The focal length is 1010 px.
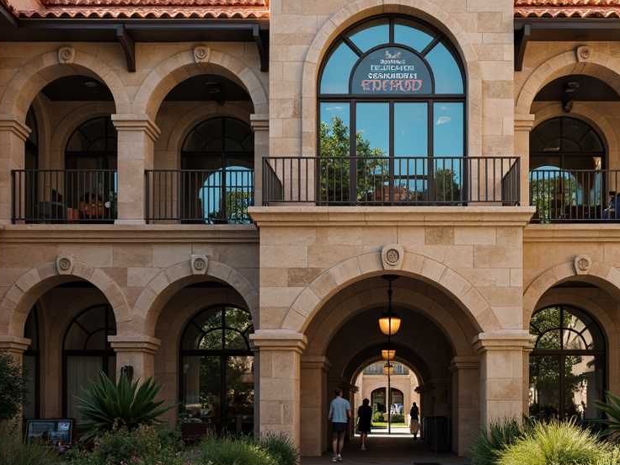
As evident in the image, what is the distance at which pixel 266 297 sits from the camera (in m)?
18.3

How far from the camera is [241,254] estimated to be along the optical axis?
20.1 metres

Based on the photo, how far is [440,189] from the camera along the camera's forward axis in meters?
19.0

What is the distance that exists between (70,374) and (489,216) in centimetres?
1107

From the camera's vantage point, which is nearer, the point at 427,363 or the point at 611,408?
the point at 611,408

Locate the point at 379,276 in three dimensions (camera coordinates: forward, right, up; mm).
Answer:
(20484, 1413, -896)

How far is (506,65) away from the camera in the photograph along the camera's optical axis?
18.9 m

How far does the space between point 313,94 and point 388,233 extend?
305cm

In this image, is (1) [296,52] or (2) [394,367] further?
(2) [394,367]

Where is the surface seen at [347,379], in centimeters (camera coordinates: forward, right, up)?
(3326, 124, -481)

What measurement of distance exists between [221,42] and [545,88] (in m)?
7.31

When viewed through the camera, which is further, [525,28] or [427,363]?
[427,363]

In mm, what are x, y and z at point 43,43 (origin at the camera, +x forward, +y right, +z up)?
(20731, -5386, 3836)

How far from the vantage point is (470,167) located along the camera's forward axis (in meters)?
18.8

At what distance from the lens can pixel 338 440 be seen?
20998 millimetres

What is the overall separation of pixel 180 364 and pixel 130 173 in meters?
5.37

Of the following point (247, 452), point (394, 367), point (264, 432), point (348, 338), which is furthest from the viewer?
point (394, 367)

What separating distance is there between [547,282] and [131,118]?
29.2 ft

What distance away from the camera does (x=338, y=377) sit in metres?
26.4

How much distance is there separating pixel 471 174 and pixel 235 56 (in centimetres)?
545

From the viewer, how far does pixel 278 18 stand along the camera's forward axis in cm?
1928

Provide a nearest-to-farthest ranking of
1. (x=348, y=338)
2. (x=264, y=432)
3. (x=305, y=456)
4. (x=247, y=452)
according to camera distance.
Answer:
1. (x=247, y=452)
2. (x=264, y=432)
3. (x=305, y=456)
4. (x=348, y=338)

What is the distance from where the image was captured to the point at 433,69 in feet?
63.7
